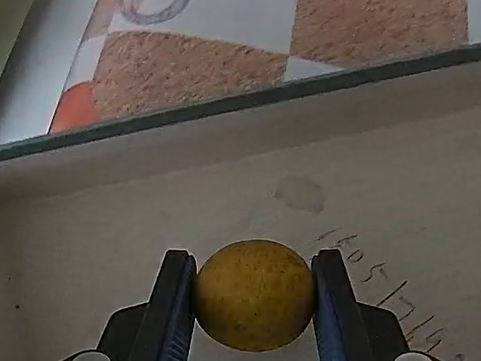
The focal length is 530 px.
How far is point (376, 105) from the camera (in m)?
0.14
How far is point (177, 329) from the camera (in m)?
0.09
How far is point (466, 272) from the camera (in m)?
0.14
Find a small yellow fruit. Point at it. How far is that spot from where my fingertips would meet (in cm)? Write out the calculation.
Where the fingertips would meet: at (252, 267), depth ≈ 13.1 cm
Small yellow fruit: at (255, 292), depth ≈ 10.3 cm
Ahead = object depth - fingertip depth = 10.3 - 13.1 = -2.8 cm
Right of the fingertips ≈ 0.1 cm
Down from the fingertips ≈ -0.2 cm
Total distance = sqrt(ahead^2 + right^2 + down^2) = sqrt((-2.8)^2 + 0.1^2 + (-0.2)^2) = 2.8 cm
